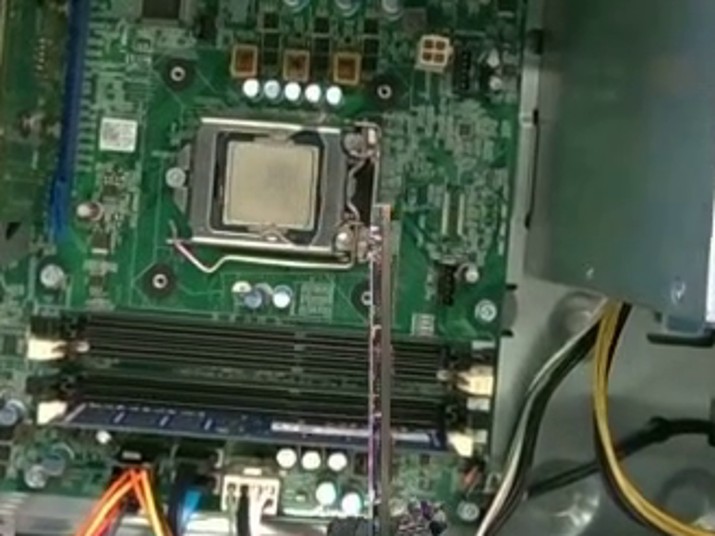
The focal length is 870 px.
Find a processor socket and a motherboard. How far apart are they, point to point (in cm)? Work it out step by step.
Processor socket: at (273, 186), depth ≈ 30.7 cm
Motherboard: at (147, 81), depth ≈ 31.2 cm
Gap across the image ≈ 6.0 cm
Depth gap = 31.2 - 30.7 = 0.5 cm
Straight-line distance = √(gap across the image² + depth gap²) = √(6.0² + 0.5²) = 6.0 cm
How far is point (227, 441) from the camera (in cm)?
29.9
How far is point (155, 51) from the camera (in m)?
0.312
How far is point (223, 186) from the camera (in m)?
0.307
